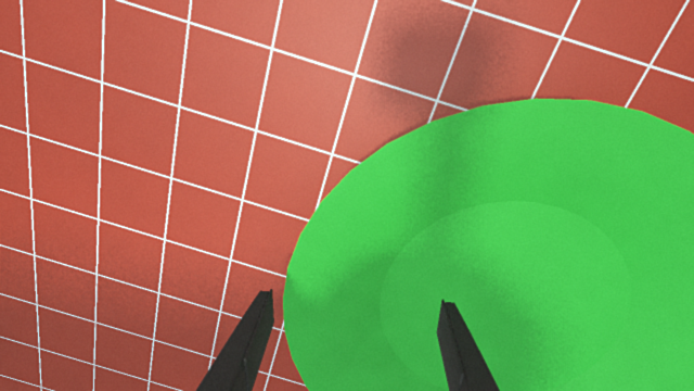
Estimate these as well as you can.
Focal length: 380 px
Give the depth of point (324, 28) relative to the camera. I need it in centimetres. Number only.

11.8

I'm trying to figure out if the plate at (513, 250) or point (406, 358) is closer to the camera. Which?

plate at (513, 250)

Looking at this photo, is point (609, 23) or point (401, 272) farther from where the picture was taken?

point (401, 272)

distance from camera to point (181, 9)? I need it in centimetres. Number only.

12.0

Which one is farther, camera-wise: point (512, 312) or point (683, 68)?

point (512, 312)

Based on this photo, what's the distance between point (324, 28) and the plate at (513, 250)? I need it in centimetres. Number only.

9.8

How far does point (406, 358) sit from point (512, 312)? I need it in centimetres. Number only.

4.7

